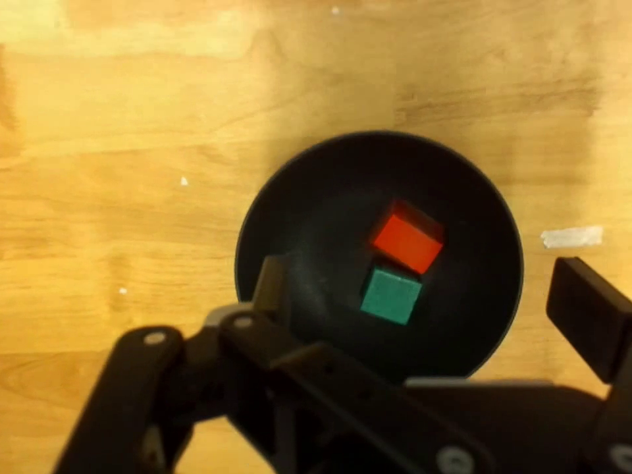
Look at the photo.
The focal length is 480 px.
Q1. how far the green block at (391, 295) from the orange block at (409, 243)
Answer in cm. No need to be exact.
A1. 4 cm

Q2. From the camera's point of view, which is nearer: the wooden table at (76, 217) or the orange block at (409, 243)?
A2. The orange block

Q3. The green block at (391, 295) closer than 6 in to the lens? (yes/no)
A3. No

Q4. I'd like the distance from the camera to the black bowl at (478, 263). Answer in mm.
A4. 321 mm

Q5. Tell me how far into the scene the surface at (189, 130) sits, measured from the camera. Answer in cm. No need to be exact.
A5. 34 cm

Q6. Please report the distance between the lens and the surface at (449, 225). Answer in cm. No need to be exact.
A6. 33 cm

